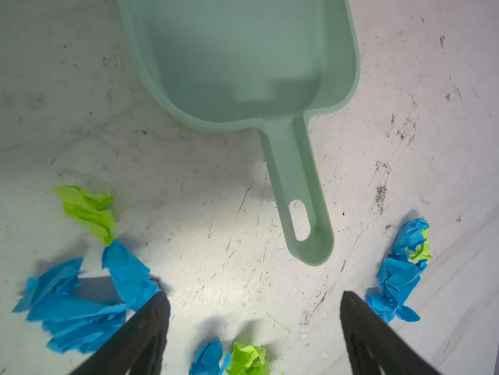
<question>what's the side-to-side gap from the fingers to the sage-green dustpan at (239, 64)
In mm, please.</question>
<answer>Left: 10 mm</answer>
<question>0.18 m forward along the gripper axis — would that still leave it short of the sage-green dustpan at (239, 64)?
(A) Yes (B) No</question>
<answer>(B) No</answer>
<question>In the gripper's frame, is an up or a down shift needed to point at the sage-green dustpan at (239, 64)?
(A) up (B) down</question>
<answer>(A) up</answer>
